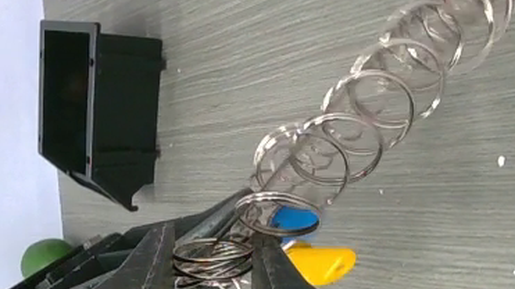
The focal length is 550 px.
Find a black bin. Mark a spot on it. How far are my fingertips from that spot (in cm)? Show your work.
Where the fingertips would meet: at (213, 247), depth: about 14.9 cm
Black bin: at (100, 78), depth: about 48.8 cm
Ahead = object depth - fingertip depth = 48.8 - 14.9 = 33.9 cm
Right of the fingertips: about -10.8 cm
Down from the fingertips: about -11.0 cm
Total distance = sqrt(ahead^2 + right^2 + down^2) = sqrt(33.9^2 + (-10.8)^2 + (-11.0)^2) = 37.2 cm
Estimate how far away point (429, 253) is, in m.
0.338
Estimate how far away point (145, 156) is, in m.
0.540
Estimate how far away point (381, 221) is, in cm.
36.3
